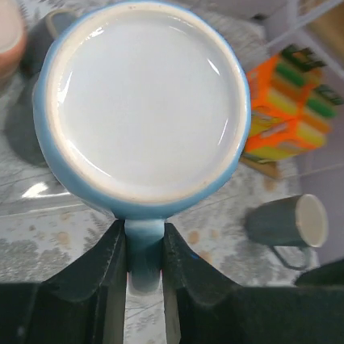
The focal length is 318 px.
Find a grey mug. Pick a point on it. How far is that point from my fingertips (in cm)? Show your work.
Where the fingertips would meet: at (145, 228), depth: about 14.9 cm
Grey mug: at (296, 224), depth: about 47.6 cm
Ahead = object depth - fingertip depth = 47.6 - 14.9 = 32.7 cm
Right of the fingertips: about 22.5 cm
Down from the fingertips: about 3.3 cm
Straight-line distance = sqrt(ahead^2 + right^2 + down^2) = sqrt(32.7^2 + 22.5^2 + 3.3^2) = 39.8 cm
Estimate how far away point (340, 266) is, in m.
0.244
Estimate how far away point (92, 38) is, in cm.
10.6
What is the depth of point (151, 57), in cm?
10.9
